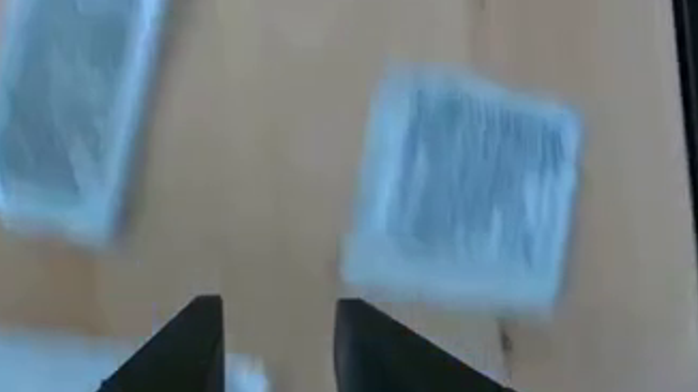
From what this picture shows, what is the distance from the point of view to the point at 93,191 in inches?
5.33

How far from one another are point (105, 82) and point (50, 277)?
41 mm

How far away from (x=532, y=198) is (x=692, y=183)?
41mm

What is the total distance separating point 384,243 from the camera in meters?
0.154

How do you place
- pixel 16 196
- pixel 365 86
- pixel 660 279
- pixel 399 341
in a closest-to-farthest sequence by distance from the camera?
1. pixel 399 341
2. pixel 16 196
3. pixel 365 86
4. pixel 660 279

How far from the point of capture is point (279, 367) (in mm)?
147

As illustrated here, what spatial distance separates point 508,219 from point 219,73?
2.83 inches

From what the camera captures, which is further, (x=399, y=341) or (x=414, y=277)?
(x=414, y=277)

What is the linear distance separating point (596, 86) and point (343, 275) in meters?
0.073

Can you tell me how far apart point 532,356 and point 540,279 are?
0.057 feet

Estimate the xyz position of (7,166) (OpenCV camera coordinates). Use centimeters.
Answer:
(-6.8, -0.6, 13.0)

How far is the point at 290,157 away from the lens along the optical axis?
0.148m

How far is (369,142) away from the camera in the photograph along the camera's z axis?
154mm

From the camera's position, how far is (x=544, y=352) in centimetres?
16.5

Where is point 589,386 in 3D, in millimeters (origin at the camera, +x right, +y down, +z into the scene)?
(54, 44, 169)

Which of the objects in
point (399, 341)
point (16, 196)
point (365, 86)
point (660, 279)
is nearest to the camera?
point (399, 341)

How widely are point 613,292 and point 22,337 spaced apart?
0.432ft

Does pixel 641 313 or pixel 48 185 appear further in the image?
pixel 641 313

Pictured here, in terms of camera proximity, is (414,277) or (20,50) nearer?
(20,50)

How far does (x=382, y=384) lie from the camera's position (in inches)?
3.31

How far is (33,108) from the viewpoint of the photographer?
0.132 meters

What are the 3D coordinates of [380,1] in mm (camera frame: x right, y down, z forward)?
(6, -42, 155)

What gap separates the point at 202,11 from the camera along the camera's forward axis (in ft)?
0.470
